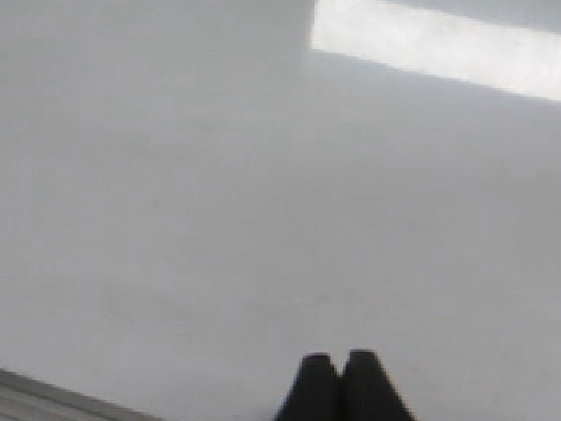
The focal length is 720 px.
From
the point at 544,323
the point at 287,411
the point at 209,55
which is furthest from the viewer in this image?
the point at 209,55

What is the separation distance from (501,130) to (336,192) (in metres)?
0.041

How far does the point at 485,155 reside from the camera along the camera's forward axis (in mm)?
161

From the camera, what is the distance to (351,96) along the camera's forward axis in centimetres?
16.9

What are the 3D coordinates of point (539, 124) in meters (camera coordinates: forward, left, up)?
(0.161, -0.059, 0.020)

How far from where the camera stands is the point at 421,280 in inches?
6.21

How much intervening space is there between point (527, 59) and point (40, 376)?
130 mm

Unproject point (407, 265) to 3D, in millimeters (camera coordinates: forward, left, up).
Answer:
(159, -28, -12)

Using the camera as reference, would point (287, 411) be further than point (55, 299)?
No

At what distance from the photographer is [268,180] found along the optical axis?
0.168 meters

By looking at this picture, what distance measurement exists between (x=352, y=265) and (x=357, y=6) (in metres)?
0.063

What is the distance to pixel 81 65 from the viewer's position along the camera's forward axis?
180 mm

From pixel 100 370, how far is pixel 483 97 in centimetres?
10.5

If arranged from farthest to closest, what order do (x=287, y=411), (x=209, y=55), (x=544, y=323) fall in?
(x=209, y=55) → (x=544, y=323) → (x=287, y=411)

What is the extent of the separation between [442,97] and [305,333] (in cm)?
6.3

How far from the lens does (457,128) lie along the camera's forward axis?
164mm

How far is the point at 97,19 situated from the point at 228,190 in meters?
0.055

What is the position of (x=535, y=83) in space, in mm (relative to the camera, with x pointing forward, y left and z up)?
(163, -59, 30)

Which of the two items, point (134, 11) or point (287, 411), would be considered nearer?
point (287, 411)

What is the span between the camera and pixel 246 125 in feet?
0.561

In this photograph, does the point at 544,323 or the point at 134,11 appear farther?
the point at 134,11

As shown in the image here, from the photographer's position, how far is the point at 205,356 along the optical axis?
6.25 inches

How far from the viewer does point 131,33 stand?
180 millimetres
